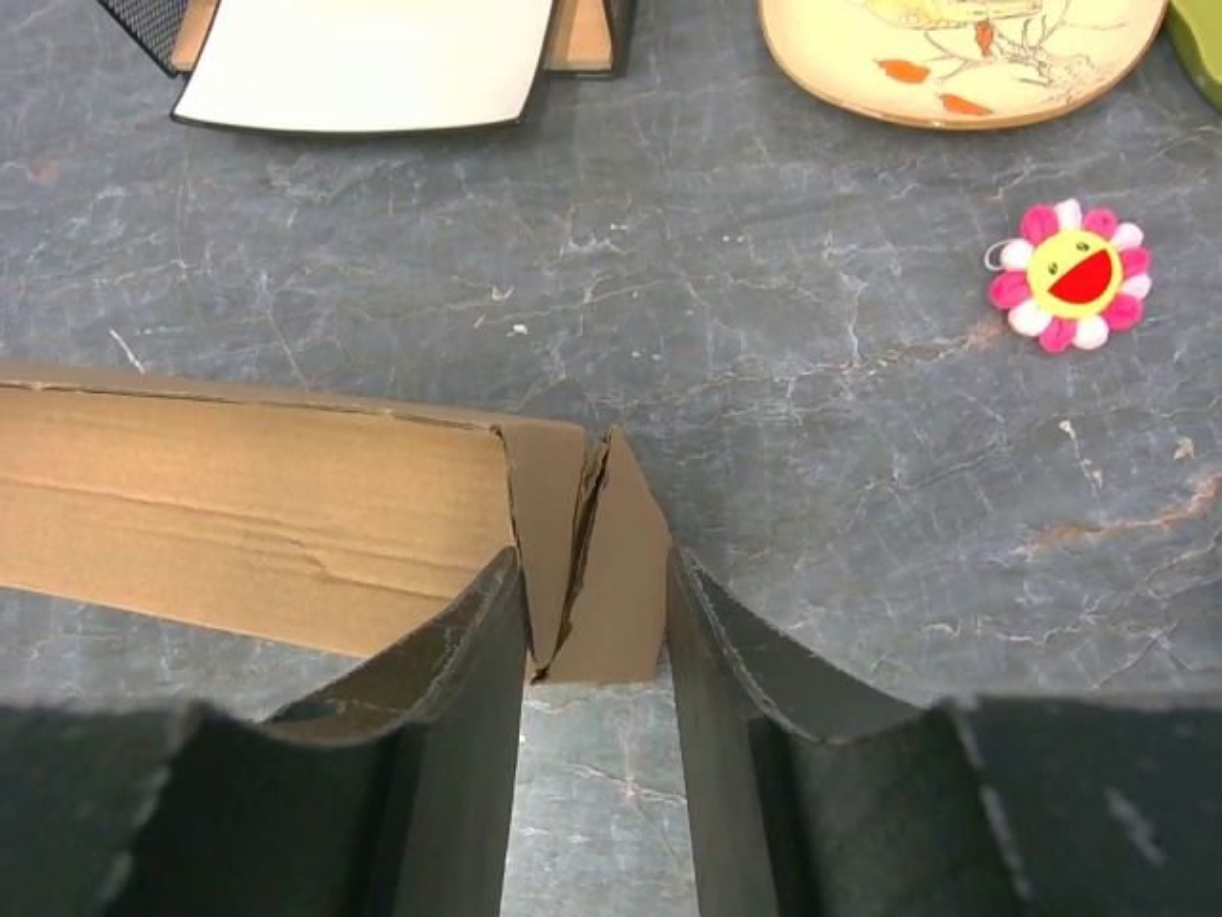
Question: Planning a pinch grasp on the flower toy: how wide is it in inches? Leave out the unit.
Answer: 2.6

Question: Of the cardboard @ (294, 516) and the flower toy, which one is farther from the camera?
Answer: flower toy

